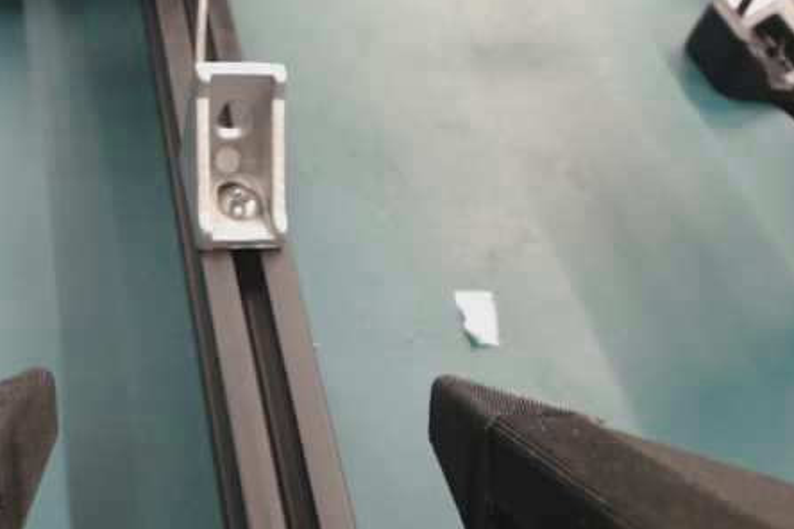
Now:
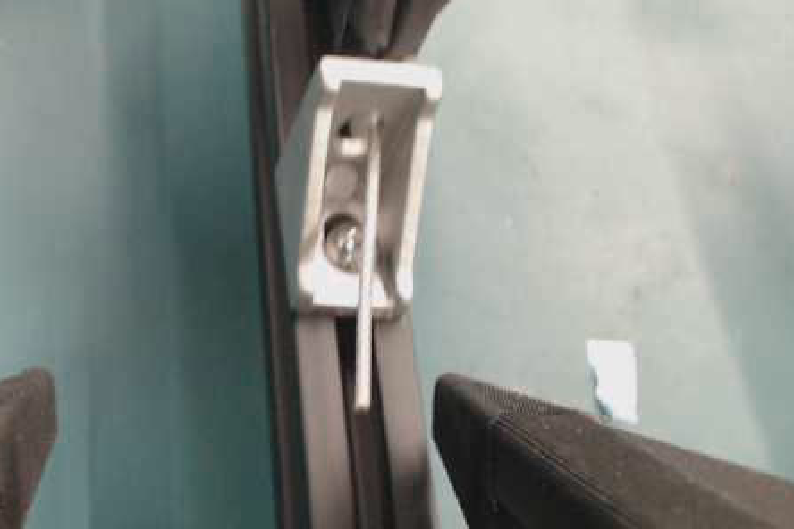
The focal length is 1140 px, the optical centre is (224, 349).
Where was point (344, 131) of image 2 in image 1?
[226, 122]
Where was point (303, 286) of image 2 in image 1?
[203, 228]
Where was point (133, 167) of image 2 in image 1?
[78, 197]
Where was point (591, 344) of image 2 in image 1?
[457, 294]
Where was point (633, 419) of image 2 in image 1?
[497, 344]
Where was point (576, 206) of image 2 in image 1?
[438, 199]
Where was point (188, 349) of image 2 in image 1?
[132, 319]
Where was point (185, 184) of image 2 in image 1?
[120, 206]
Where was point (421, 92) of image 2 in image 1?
[270, 78]
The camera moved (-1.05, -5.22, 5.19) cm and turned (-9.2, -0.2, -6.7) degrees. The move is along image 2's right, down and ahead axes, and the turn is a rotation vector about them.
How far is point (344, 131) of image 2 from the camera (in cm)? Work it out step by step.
Match in image 1: (226, 122)
Lens distortion: small
Without the rotation = (226, 122) rotated by (9.2, 0.2, 6.7) degrees = (269, -74)
Disparity in y = -74 − 131 = -205 px
Pixels from centre = -74 − 349 = -423 px
Depth = (focal length × move down − pixels from centre × move ahead) ÷ disparity = (1140 × (-5.22) − (-423) × 5.19) ÷ (-205) = (-5950.8 − (-2195.37)) ÷ (-205) = -3755.43 ÷ (-205) = 18.3 cm
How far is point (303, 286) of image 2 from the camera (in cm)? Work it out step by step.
Match in image 1: (203, 228)
Lens distortion: small
Without the rotation = (203, 228) rotated by (9.2, 0.2, 6.7) degrees = (232, 37)
Disparity in y = 37 − 286 = -249 px
Pixels from centre = 37 − 349 = -312 px
Depth = (focal length × move down − pixels from centre × move ahead) ÷ disparity = (1140 × (-5.22) − (-312) × 5.19) ÷ (-249) = (-5950.8 − (-1619.28)) ÷ (-249) = -4331.52 ÷ (-249) = 17.4 cm
